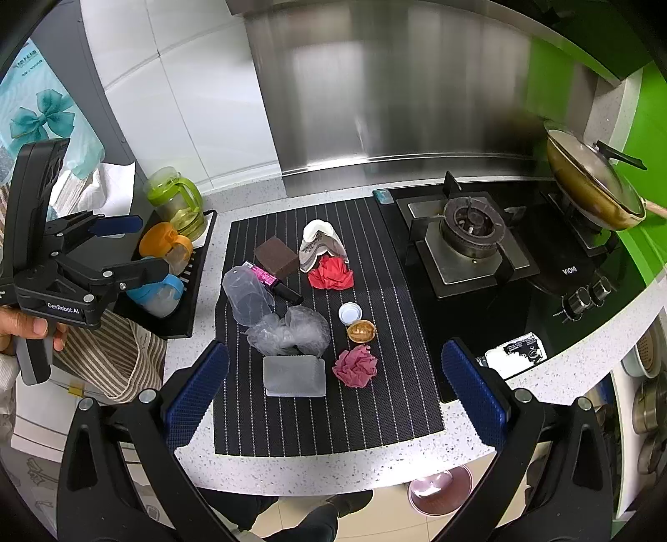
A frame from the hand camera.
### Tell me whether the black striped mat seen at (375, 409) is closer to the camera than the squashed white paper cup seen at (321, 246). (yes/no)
yes

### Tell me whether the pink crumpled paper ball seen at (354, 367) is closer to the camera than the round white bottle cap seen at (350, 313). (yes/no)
yes

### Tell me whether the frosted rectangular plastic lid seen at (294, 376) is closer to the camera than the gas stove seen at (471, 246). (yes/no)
yes

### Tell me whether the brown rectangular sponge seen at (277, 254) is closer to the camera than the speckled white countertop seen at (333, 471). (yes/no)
no

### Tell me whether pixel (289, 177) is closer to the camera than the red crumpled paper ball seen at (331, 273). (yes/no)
no

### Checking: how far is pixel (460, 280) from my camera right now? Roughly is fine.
approximately 36 centimetres

